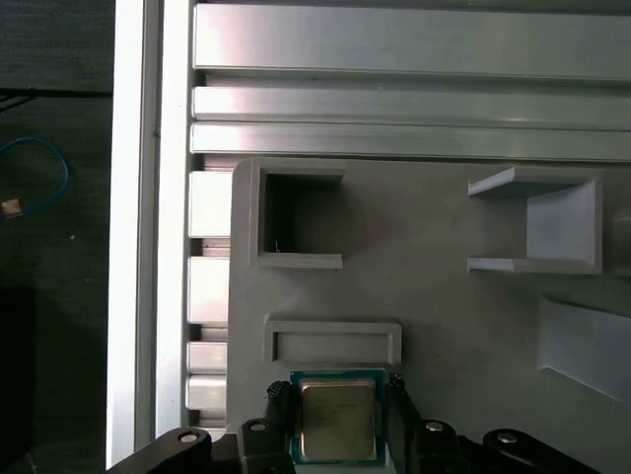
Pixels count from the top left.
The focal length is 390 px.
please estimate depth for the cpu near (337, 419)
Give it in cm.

roughly 15.2 cm

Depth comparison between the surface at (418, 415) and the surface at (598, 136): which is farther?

the surface at (598, 136)

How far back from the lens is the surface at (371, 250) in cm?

roughly 17.8 cm

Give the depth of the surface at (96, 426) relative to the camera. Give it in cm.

roughly 102.7 cm

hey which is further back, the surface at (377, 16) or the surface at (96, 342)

the surface at (96, 342)

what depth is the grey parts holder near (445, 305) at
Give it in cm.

roughly 17.8 cm

